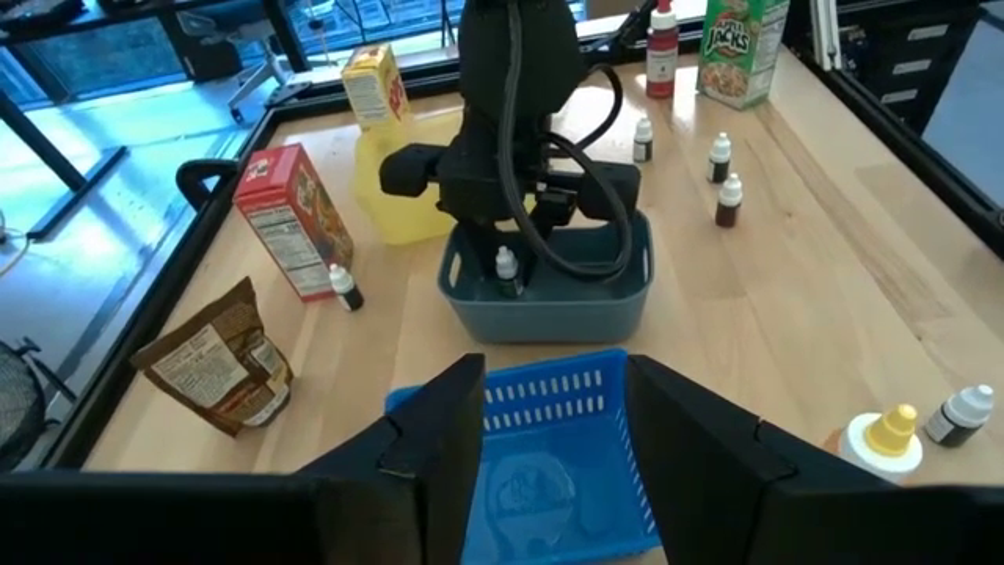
(1) From which side should air be blown at the brown packet at (214, 363) to move it away from the photo's middle, right or left?
Solution: right
(2) Would shoving the small bottle at (342, 283) leftward bring it closer to the middle of the picture?
Solution: no
